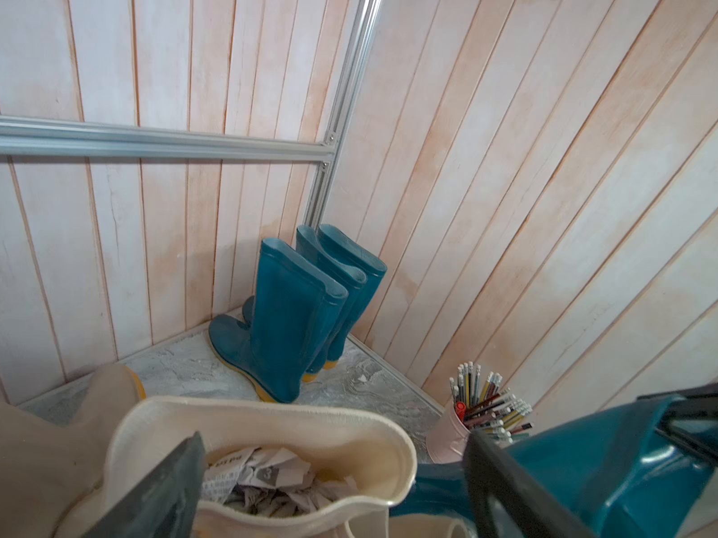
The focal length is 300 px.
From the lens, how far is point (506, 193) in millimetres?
596

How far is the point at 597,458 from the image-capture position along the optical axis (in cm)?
23.0

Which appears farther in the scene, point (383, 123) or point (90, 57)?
point (383, 123)

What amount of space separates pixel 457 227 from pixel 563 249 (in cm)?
18.5

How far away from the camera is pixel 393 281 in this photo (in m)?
0.759

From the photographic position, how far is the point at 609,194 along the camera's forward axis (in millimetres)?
526

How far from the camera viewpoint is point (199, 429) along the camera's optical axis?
0.180m

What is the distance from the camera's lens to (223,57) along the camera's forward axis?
0.454m

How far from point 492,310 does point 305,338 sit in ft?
1.352

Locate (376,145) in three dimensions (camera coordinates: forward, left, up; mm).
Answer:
(693, -35, 262)

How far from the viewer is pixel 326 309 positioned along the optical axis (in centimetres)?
43.1

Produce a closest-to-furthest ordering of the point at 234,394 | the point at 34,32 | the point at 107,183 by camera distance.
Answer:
the point at 34,32, the point at 107,183, the point at 234,394

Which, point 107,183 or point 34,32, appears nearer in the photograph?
point 34,32

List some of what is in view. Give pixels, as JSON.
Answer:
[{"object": "upright beige boot", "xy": [264, 447]}]

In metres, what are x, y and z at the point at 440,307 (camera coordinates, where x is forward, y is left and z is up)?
(0.715, -0.186, -0.084)

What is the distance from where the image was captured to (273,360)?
0.506 meters

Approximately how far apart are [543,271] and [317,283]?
1.436 feet

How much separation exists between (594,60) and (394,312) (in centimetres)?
56.0
